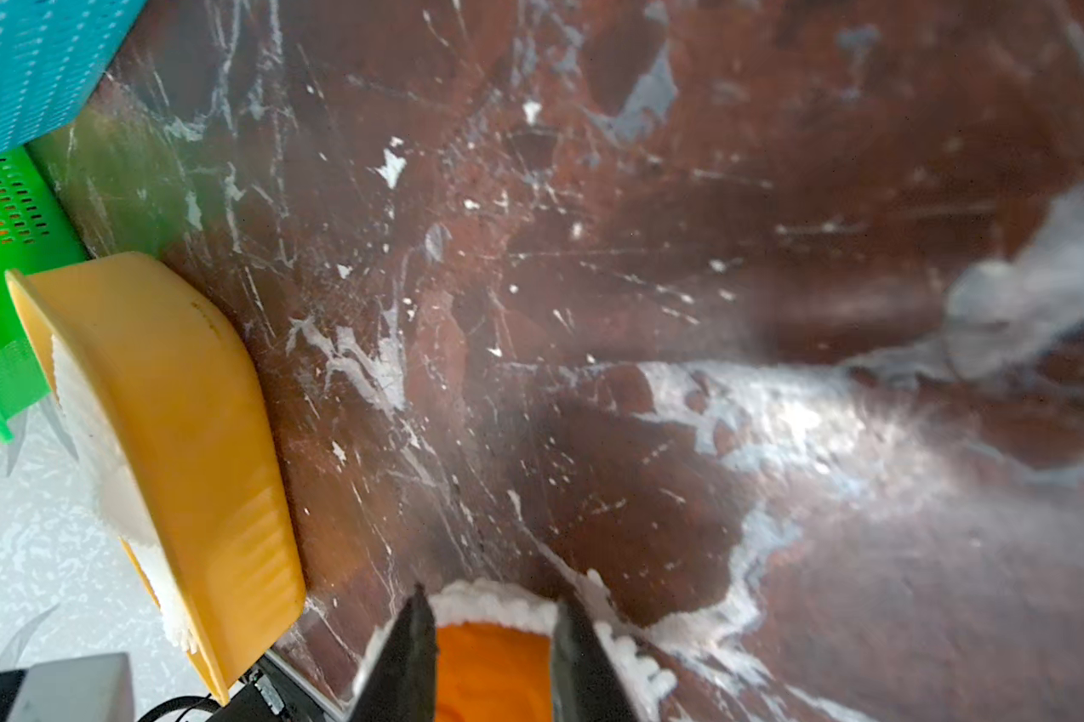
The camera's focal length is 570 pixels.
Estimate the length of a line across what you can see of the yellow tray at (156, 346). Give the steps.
Physical size ≈ 22.1 cm
Edges: (92, 260), (284, 631)
Size in the image = √((284 − 92)² + (631 − 260)²) = 418 px
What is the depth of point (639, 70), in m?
0.101
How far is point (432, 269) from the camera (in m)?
0.161
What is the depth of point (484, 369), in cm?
16.1
